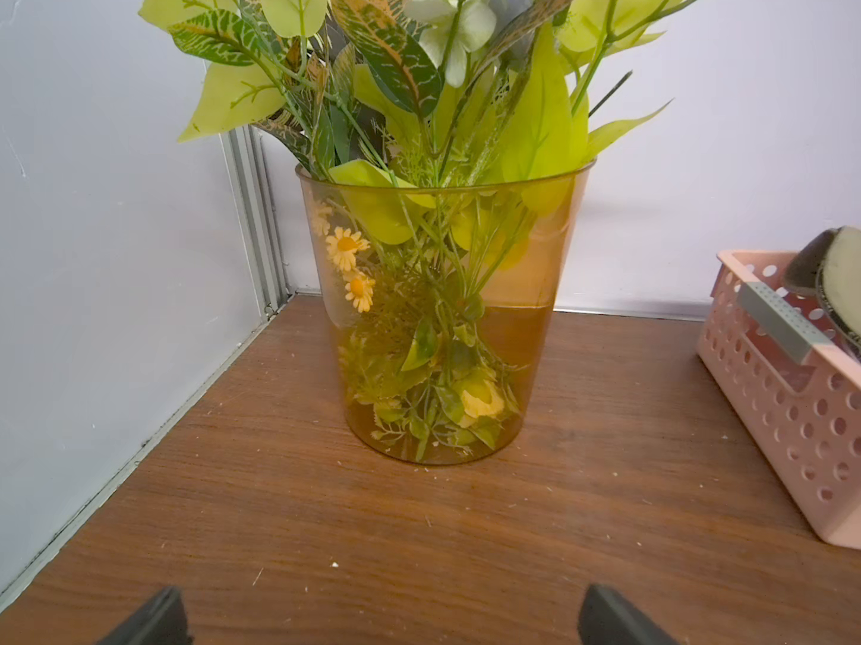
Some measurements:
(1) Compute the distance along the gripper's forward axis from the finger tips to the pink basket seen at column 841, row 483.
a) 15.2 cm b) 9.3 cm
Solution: b)
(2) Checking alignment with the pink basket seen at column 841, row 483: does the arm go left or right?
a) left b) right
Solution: b)
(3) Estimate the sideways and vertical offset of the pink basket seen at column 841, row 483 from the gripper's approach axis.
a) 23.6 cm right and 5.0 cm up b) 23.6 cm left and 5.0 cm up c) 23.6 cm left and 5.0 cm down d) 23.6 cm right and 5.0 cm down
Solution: d)
